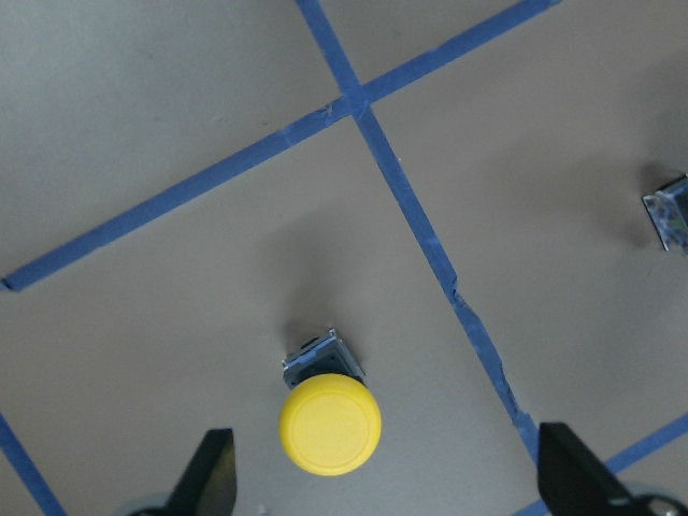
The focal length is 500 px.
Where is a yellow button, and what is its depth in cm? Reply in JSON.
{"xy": [330, 419], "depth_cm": 18.4}
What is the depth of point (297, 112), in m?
0.248
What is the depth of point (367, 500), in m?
0.266
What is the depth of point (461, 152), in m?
0.253
